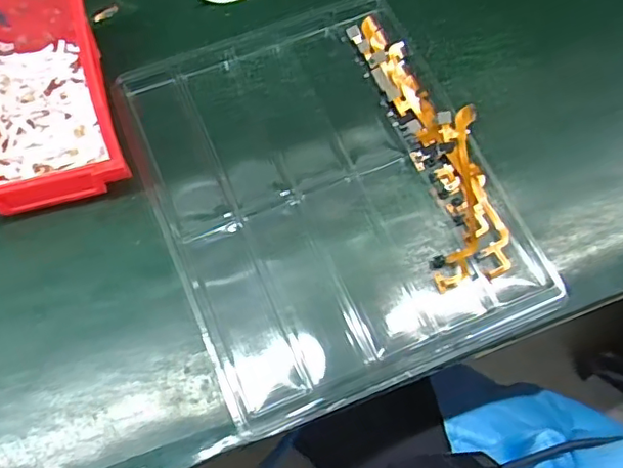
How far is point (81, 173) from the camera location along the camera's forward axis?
1.195 feet

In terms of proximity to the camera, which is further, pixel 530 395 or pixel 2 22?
pixel 530 395

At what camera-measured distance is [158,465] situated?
1.097 feet

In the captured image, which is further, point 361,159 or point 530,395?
point 530,395

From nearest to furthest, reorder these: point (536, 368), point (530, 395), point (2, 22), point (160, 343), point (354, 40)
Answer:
1. point (160, 343)
2. point (2, 22)
3. point (354, 40)
4. point (530, 395)
5. point (536, 368)

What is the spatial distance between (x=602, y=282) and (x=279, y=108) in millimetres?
250

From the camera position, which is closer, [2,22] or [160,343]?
[160,343]

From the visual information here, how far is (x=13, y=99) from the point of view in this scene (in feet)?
1.361

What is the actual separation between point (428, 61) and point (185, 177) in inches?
8.15

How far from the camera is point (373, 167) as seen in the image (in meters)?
0.411

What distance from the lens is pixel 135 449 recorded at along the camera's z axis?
0.335 m

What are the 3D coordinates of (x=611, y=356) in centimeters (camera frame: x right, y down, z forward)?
(54.6, 22.5, 109.6)

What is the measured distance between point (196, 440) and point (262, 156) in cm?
19.2

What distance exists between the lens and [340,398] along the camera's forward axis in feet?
1.155

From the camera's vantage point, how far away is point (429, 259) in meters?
0.390

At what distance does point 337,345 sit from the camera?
0.361m

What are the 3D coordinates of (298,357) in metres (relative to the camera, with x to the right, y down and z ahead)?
(-0.009, 0.076, 0.357)

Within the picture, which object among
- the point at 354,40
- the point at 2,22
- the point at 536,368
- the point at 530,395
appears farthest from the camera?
the point at 536,368

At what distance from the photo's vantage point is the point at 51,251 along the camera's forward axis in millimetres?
380

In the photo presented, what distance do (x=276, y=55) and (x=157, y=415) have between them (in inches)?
10.55

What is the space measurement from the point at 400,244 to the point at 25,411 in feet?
0.842

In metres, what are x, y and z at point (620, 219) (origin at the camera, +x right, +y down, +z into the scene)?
(0.211, -0.010, 0.413)

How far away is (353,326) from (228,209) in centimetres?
11.4
